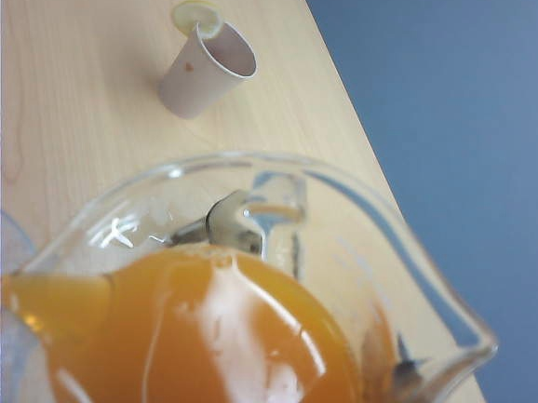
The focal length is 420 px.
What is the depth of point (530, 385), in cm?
138.9
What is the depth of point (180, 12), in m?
0.398
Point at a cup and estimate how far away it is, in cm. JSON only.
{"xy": [209, 67], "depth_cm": 40.4}
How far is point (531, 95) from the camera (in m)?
1.381
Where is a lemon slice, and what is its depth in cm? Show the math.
Pixel: (191, 12)
Endpoints: (172, 14), (222, 22)
Size in the image = √((222 − 172)² + (22 − 14)²) = 51 px
Actual size ≈ 4.7 cm
Depth = focal length × actual size ÷ size in the image = 420 × 4.7 ÷ 51 = 38.7 cm
